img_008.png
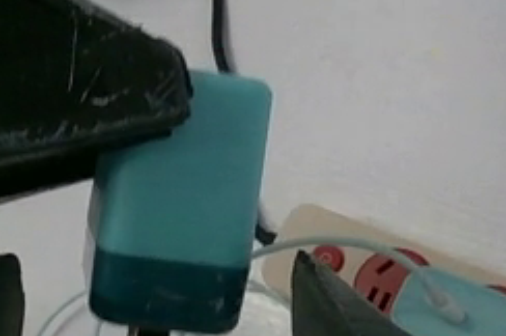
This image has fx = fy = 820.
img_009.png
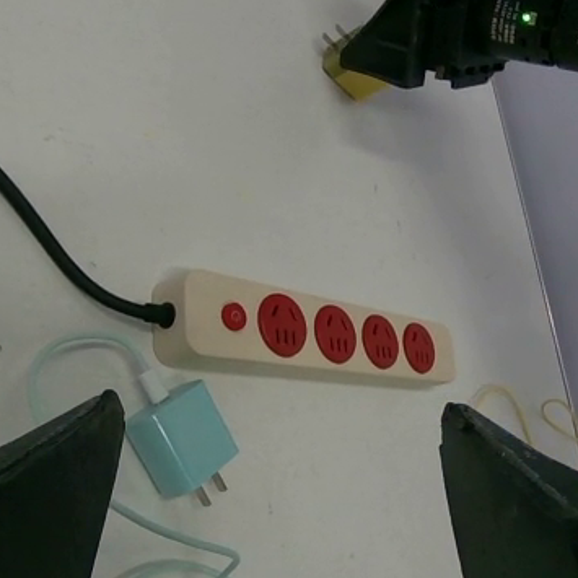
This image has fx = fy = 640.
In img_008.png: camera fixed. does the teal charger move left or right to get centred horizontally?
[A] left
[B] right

B

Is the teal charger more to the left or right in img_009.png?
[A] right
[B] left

B

